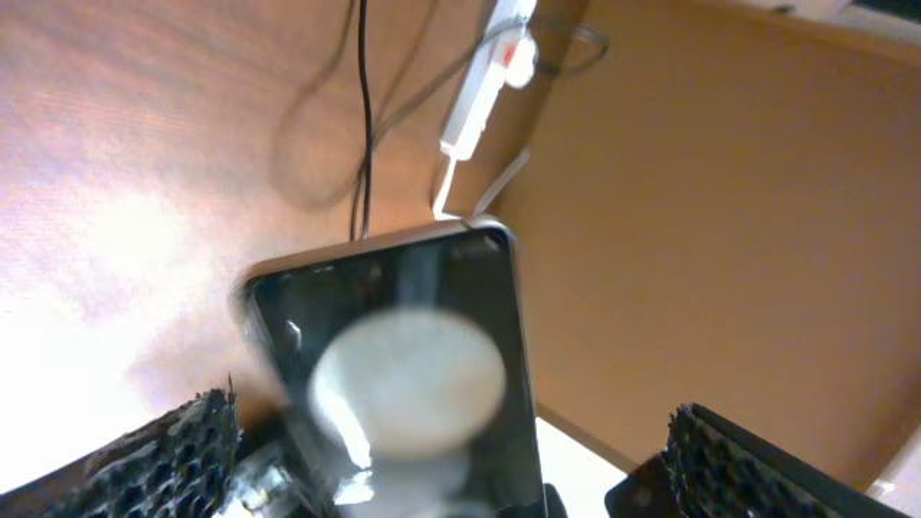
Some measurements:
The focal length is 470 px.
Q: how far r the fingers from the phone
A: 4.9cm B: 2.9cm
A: A
